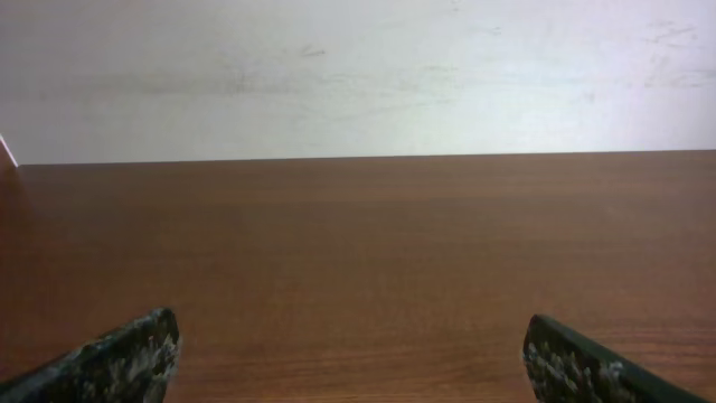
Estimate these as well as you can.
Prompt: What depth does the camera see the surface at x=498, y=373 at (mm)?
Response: Approx. 274 mm.

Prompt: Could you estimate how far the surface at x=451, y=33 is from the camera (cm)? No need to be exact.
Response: Approx. 54 cm.

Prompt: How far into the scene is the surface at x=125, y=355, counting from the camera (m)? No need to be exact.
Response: Approx. 0.07 m.

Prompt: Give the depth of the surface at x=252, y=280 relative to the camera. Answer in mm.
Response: Approx. 365 mm.

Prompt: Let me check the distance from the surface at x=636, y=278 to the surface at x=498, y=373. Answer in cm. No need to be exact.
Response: Approx. 20 cm.

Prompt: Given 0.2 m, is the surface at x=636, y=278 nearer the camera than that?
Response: No.

